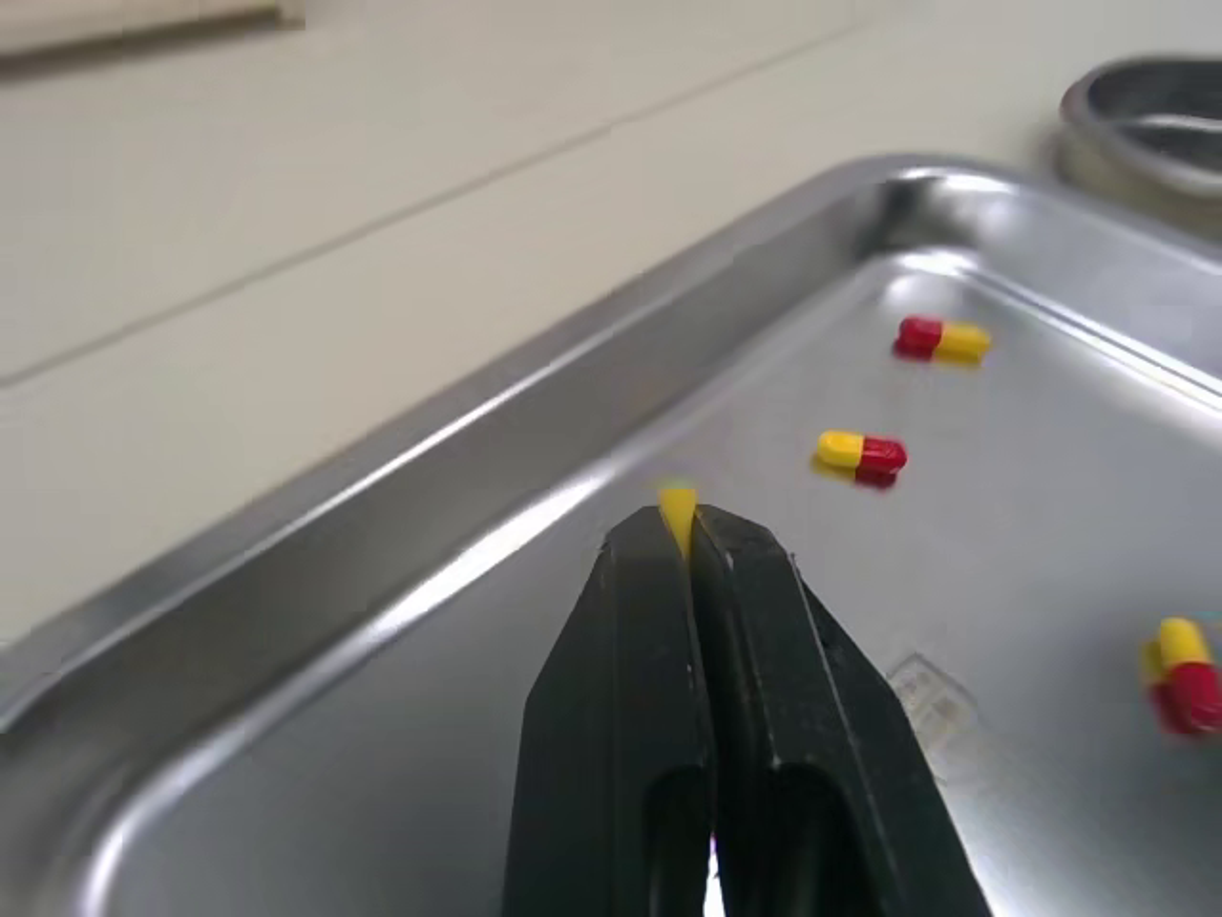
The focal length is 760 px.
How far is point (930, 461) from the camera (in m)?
0.182
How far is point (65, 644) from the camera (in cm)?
12.2
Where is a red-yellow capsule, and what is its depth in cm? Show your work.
Position in the image: (927, 339)
Opposite edges: (899, 334), (990, 347)
Size in pixels = sqrt((990 - 899)^2 + (347 - 334)^2) = 92 px
True size: about 2.4 cm
Distance from the camera = focal length * true size / size in pixels = 760 * 2.4 / 92 = 19.8 cm
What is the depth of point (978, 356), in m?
0.203
